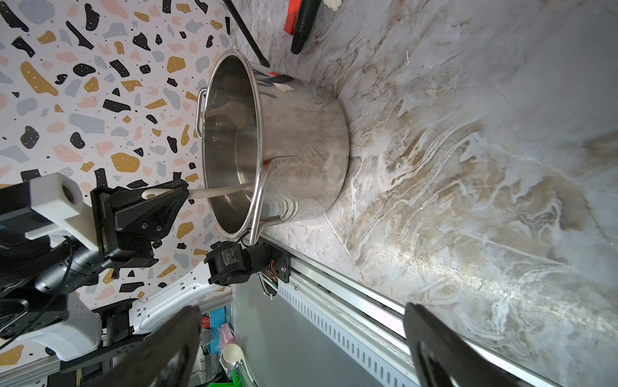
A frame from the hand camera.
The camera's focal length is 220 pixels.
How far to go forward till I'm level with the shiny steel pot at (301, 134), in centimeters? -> 22.3 centimeters from the fingertips.
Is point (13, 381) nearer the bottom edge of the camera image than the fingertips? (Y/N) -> Y.
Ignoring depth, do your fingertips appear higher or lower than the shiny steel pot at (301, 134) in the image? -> In the image, the fingertips appear lower than the shiny steel pot at (301, 134).
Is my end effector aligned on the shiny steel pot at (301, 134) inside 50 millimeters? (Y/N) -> Y
